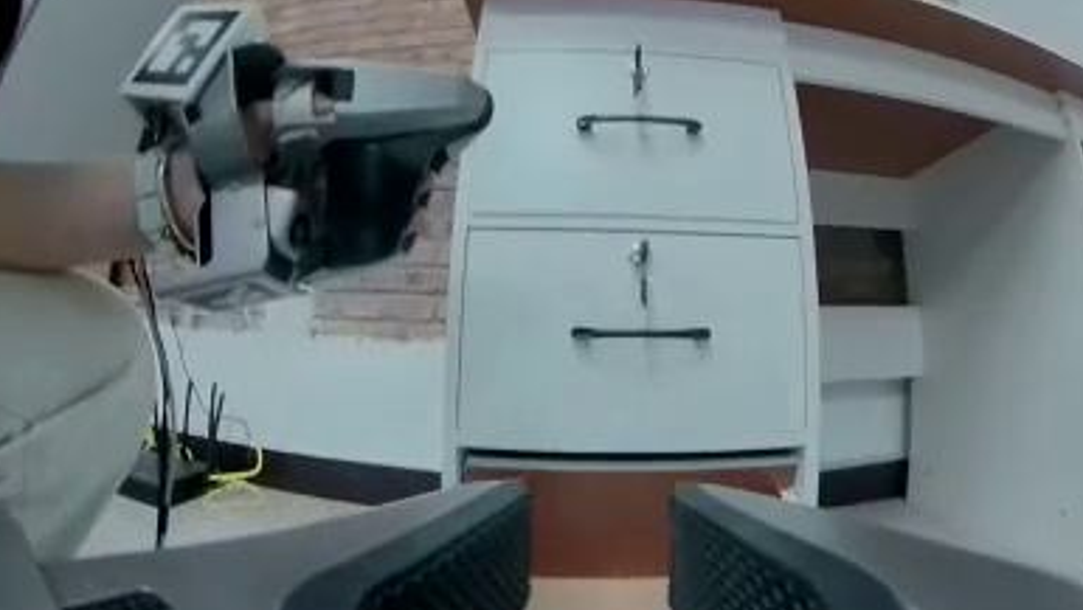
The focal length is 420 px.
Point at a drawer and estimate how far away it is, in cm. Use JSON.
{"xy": [535, 383], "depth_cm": 34.6}
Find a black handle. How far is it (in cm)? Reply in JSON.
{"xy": [586, 125], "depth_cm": 37.2}
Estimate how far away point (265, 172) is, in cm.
16.9
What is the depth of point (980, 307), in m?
0.626
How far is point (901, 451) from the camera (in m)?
0.813
